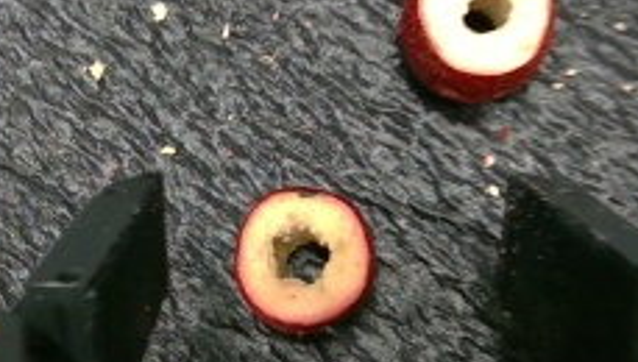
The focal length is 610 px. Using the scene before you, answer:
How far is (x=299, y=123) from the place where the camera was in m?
0.142

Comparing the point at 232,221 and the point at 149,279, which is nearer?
the point at 149,279

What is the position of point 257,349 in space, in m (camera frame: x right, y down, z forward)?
(-0.013, 0.036, 0.131)

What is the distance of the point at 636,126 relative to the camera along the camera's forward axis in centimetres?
13.1

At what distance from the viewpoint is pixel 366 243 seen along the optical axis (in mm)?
119

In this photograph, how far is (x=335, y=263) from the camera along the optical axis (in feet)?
0.389

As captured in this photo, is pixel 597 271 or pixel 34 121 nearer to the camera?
pixel 597 271

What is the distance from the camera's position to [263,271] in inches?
4.71

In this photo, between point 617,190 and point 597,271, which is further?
point 617,190

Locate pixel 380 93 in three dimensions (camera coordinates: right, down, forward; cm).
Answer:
(1.4, -2.0, 14.1)

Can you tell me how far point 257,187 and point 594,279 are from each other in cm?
8.0

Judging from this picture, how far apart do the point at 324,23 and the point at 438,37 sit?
3.3 centimetres

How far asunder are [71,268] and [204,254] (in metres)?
0.068

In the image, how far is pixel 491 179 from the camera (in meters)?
0.136

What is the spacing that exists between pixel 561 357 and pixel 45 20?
0.134 metres

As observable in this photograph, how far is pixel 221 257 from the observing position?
0.138 metres

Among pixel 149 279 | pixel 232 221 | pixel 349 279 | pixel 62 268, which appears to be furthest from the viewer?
pixel 232 221

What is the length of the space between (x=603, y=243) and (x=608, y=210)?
0.040 feet

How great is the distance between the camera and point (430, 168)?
138 mm

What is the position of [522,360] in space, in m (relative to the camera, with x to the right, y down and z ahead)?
(0.041, 0.036, 0.125)

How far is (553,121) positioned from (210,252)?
0.082m

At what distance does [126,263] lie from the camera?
0.260ft

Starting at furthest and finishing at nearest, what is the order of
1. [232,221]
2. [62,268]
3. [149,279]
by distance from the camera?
[232,221] → [149,279] → [62,268]
